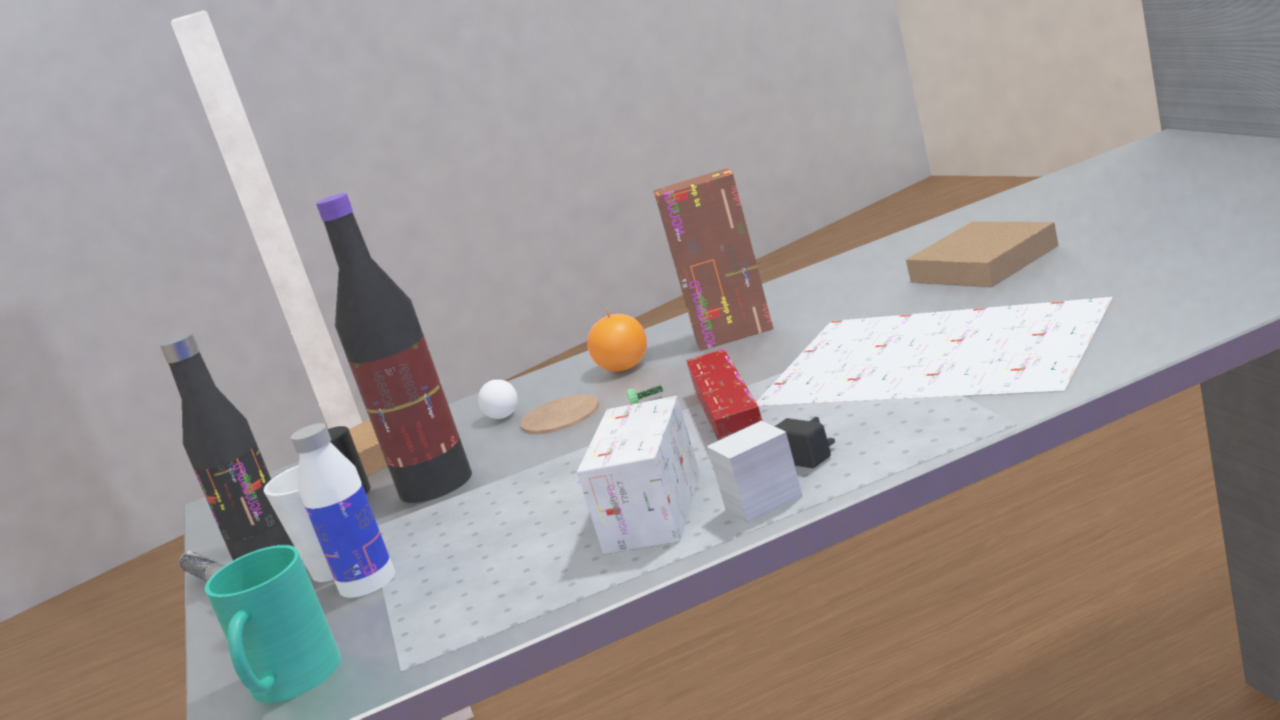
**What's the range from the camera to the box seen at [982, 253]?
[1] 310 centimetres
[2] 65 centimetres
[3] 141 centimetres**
3

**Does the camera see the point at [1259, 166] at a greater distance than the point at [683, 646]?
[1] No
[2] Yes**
1

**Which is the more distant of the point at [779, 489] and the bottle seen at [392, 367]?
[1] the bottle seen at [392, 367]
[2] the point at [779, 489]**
1

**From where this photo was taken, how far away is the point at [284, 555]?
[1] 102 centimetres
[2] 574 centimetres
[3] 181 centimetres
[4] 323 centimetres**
1

